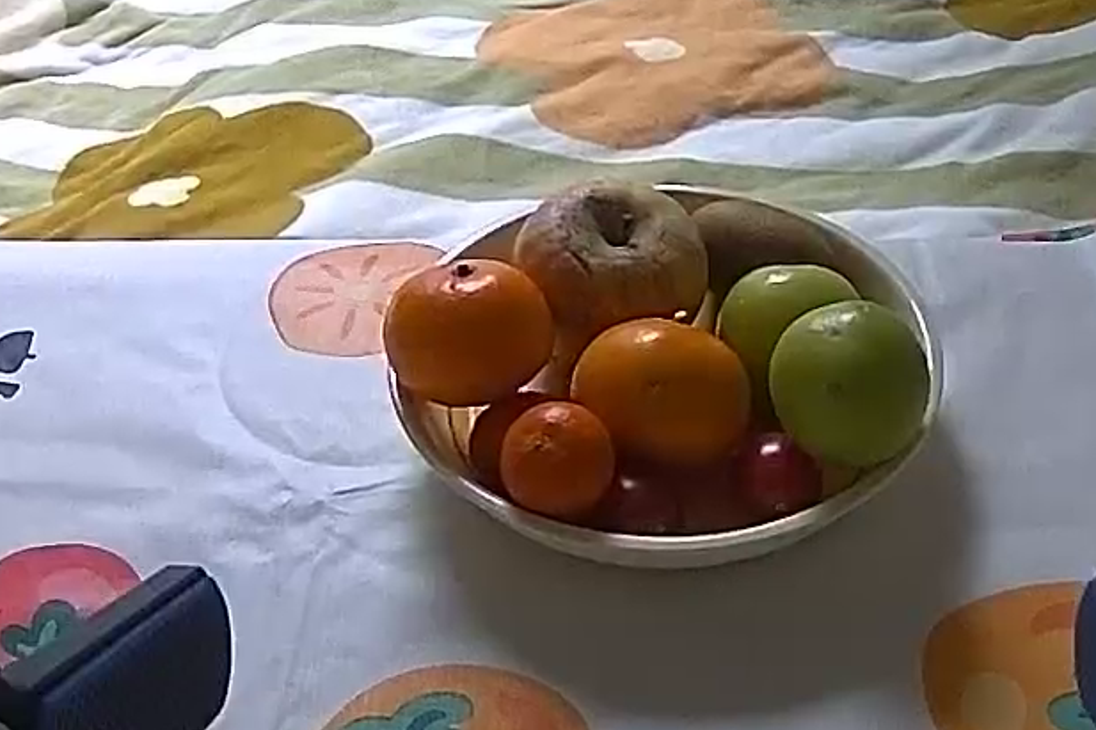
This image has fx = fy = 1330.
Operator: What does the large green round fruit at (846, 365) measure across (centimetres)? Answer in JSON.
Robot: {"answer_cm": 5.1}
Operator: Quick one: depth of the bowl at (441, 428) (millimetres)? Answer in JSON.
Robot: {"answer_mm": 456}
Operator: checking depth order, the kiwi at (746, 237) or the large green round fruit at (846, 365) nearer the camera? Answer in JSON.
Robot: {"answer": "large green round fruit"}
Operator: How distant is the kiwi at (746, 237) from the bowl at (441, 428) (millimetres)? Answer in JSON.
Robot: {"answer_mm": 143}
